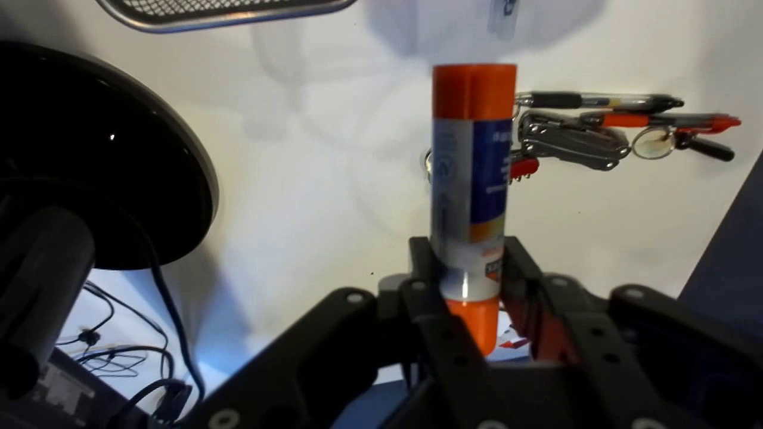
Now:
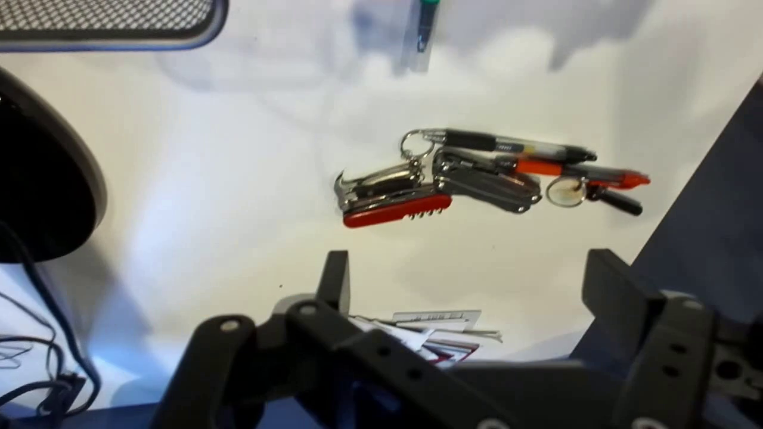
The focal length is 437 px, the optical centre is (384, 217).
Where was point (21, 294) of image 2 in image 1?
[140, 302]
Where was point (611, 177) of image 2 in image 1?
[699, 123]
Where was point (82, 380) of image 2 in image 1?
[189, 387]
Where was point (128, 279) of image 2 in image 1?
[233, 279]
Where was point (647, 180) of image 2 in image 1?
[737, 121]
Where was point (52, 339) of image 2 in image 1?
[165, 347]
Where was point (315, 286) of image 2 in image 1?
[407, 268]
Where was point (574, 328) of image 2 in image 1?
hidden
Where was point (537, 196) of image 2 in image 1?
[626, 150]
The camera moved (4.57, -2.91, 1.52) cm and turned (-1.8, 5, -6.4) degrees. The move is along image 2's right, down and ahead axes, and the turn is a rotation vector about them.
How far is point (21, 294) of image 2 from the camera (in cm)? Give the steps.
Same point in image 1: (140, 302)
Lens distortion: small
With the camera's turn undone = (140, 302) rotated by (1.8, -5, 6.4) degrees = (81, 261)
Disparity in x = 81 - 21 = 60 px
Pixels from centre = 81 - 384 = -303 px
Depth = (focal length * move right - pixels from centre * move ahead) / disparity = (437 * 4.57 - (-303) * 1.52) / 60 = (1997.09 - (-460.56)) / 60 = 2457.65 / 60 = 41.0 cm
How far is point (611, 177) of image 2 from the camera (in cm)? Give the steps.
Same point in image 1: (699, 123)
Lens distortion: small
With the camera's turn undone = (699, 123) rotated by (1.8, -5, 6.4) degrees = (655, 146)
Disparity in x = 655 - 611 = 44 px
Pixels from centre = 655 - 384 = 271 px
Depth = (focal length * move right - pixels from centre * move ahead) / disparity = (437 * 4.57 - 271 * 1.52) / 44 = (1997.09 - 411.92) / 44 = 1585.17 / 44 = 36.0 cm
